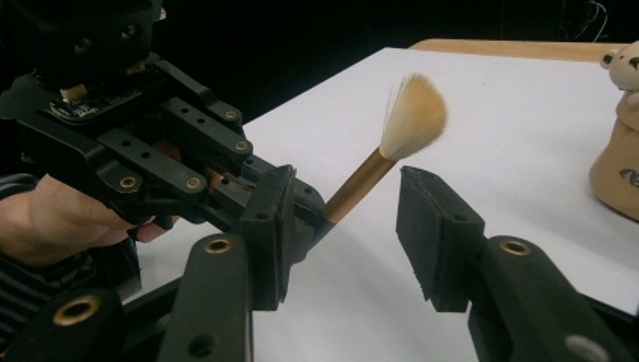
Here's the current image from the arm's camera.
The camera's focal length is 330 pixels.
<question>Depth check: which is nearer the camera, the spot at pixel (385, 56) or the spot at pixel (169, 163)? Answer in a sentence.</question>
<answer>Between the spot at pixel (385, 56) and the spot at pixel (169, 163), the lens is nearest to the spot at pixel (169, 163).</answer>
<question>What is the distance between the camera and the spot at pixel (605, 282) (centimetres)? Answer in a sentence.</question>
<answer>The range from the camera to the spot at pixel (605, 282) is 17.3 cm.</answer>
<question>Depth to the spot at pixel (122, 144), please. [centimetres] Answer in a sentence.</question>
<answer>From the lens, the spot at pixel (122, 144) is about 12.9 cm away.</answer>
<question>Let me know the depth of the spot at pixel (223, 145). [centimetres] Answer in a sentence.</question>
<answer>From the lens, the spot at pixel (223, 145) is about 14.1 cm away.</answer>
<question>How far off is the spot at pixel (287, 104) from whoever took this picture (centimetres)? Answer in a sentence.</question>
<answer>The spot at pixel (287, 104) lies at roughly 53.4 cm from the camera.</answer>
<question>If you stretched a string from the spot at pixel (122, 144) straight to the spot at pixel (287, 104), how long would it be (centimetres)? Answer in a sentence.</question>
<answer>The distance separating the spot at pixel (122, 144) and the spot at pixel (287, 104) is roughly 42.0 cm.</answer>
